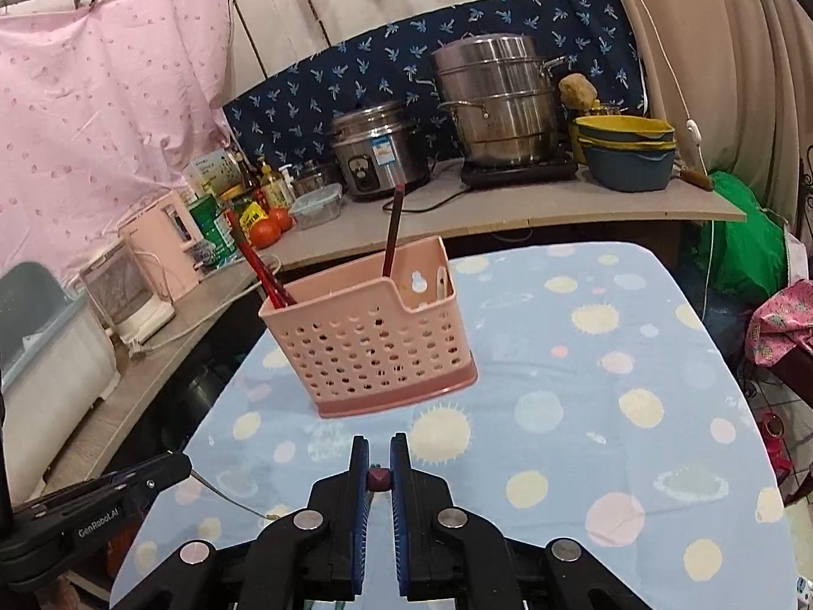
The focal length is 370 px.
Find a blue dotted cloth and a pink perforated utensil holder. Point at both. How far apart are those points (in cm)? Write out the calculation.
Blue dotted cloth: at (603, 425), depth ≈ 28.0 cm
Pink perforated utensil holder: at (366, 340), depth ≈ 35.1 cm
Offset across the image ≈ 22.5 cm
Depth offset = 35.1 − 28.0 = 7.1 cm
Total distance = √(offset across the image² + depth offset²) = √(22.5² + 7.1²) = 23.6 cm
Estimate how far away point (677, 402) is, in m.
0.262
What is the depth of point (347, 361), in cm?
36.4
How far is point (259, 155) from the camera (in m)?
1.220
